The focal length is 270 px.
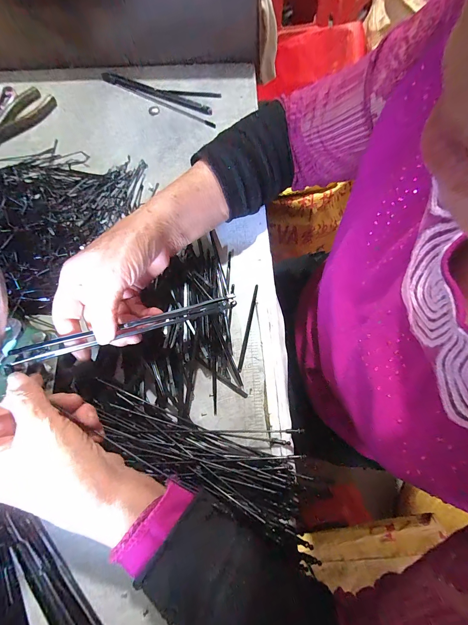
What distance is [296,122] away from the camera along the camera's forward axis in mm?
288

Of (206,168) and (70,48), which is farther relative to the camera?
(70,48)

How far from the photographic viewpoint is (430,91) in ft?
0.589

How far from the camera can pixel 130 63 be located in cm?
46.6

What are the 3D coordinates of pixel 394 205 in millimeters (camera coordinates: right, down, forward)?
(130, -85, 216)

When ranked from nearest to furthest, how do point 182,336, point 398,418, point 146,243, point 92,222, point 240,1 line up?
point 398,418
point 146,243
point 182,336
point 92,222
point 240,1

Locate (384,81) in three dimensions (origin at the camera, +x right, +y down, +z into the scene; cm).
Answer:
(11.5, -17.3, 21.2)

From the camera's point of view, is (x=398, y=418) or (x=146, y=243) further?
(x=146, y=243)

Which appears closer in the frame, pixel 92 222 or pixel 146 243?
pixel 146 243

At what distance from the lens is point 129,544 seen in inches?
5.80

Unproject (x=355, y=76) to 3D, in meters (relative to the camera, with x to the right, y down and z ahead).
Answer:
(0.102, -0.193, 0.233)

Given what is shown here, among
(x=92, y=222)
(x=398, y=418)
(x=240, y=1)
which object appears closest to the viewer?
(x=398, y=418)

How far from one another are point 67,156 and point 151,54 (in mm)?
226

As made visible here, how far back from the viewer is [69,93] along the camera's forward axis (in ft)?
1.437

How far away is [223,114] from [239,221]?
0.198 metres

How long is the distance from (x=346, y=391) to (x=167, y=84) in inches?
19.71

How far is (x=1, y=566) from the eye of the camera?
0.216 m

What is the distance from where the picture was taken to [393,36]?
20.8 centimetres

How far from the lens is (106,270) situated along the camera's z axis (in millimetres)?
216

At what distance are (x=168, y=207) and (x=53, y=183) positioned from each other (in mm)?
222

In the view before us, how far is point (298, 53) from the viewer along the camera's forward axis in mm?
783

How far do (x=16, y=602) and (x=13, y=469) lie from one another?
14.7 cm

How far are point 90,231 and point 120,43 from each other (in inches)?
12.89
